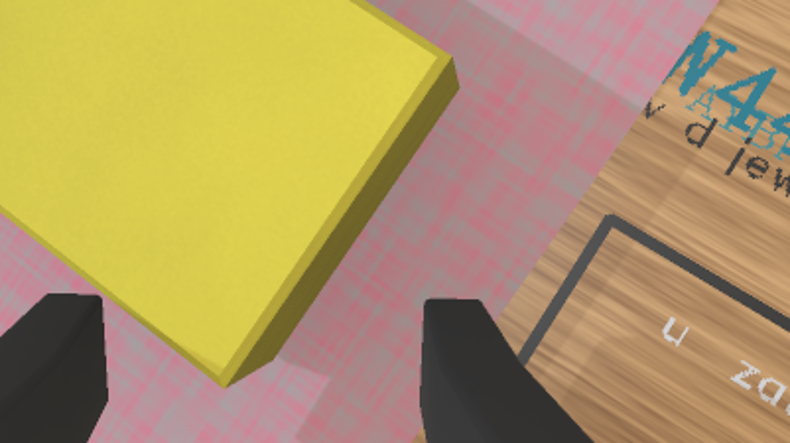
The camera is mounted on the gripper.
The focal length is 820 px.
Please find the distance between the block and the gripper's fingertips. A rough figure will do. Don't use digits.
Five centimetres.
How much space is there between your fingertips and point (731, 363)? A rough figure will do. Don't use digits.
Seven centimetres.
